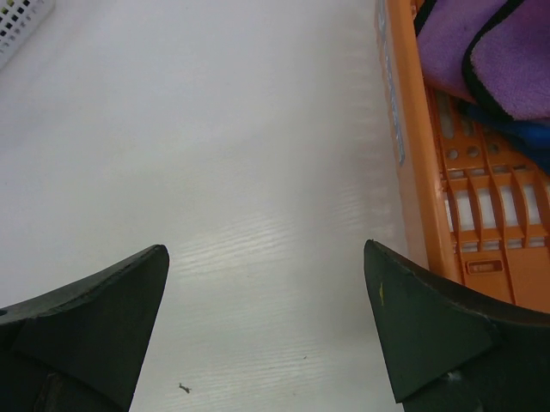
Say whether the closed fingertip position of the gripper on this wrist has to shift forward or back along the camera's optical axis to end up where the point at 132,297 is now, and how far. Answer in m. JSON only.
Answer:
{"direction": "back", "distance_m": 0.036}

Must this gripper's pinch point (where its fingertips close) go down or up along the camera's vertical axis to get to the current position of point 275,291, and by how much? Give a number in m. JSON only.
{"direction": "down", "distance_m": 0.055}

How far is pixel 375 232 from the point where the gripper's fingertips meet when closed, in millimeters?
171

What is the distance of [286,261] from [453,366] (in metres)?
0.233

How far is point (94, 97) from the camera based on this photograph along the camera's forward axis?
37.1 centimetres

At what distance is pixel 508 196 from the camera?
0.266 metres

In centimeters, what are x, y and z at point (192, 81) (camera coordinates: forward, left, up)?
(35.1, 8.7, 13.2)

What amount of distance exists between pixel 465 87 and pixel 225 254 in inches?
9.24

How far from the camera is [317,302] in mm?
295

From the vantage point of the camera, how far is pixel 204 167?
0.333 metres

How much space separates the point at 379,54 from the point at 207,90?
6.73 inches

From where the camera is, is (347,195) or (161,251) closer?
(161,251)

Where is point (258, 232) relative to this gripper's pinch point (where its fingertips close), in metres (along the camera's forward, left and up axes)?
(0.164, 0.012, -0.003)

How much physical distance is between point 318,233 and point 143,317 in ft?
0.662

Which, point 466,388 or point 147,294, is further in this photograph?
point 147,294

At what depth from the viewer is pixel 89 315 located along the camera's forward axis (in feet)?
0.287

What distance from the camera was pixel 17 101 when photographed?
391 mm

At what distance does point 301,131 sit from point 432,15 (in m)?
0.137

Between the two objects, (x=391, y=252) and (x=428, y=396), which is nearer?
(x=428, y=396)

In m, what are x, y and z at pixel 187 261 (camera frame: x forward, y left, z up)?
(0.322, 0.084, -0.050)

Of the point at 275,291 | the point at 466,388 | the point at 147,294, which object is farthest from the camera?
the point at 275,291

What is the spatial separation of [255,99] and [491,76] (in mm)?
199

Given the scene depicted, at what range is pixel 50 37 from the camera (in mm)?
396

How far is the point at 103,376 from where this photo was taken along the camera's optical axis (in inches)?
3.69

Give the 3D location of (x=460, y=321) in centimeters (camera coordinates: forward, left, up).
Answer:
(7.1, -3.9, -2.4)

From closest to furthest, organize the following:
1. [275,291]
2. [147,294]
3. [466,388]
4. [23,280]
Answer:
[466,388]
[147,294]
[275,291]
[23,280]

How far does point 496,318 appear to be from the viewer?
0.066m
